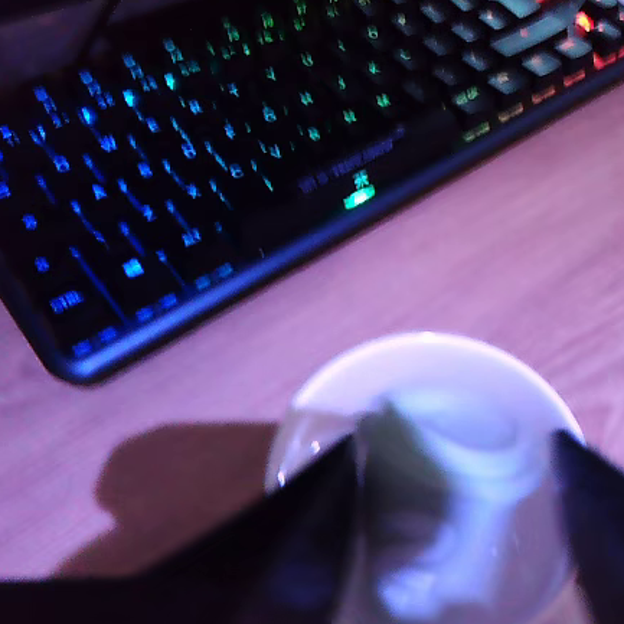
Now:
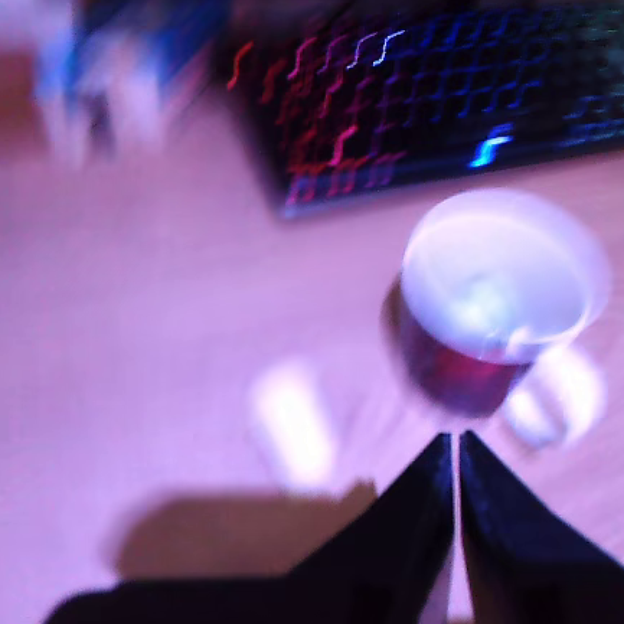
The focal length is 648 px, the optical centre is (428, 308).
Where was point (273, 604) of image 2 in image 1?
on the gripper
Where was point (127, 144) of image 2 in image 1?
out of view
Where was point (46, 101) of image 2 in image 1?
out of view
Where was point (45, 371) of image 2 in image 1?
out of view
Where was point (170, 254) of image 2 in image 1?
out of view
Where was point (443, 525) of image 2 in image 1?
on the gripper
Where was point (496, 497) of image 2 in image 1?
on the gripper
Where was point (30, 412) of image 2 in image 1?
out of view
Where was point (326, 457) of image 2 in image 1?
out of view
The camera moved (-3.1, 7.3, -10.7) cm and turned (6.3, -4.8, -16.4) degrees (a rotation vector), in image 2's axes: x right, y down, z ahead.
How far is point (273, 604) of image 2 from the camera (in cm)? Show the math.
In image 1: it moves with the camera, so can't triangulate
Depth: about 5.5 cm
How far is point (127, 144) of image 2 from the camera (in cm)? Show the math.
In image 1: out of view, so can't triangulate
Depth: about 35.3 cm
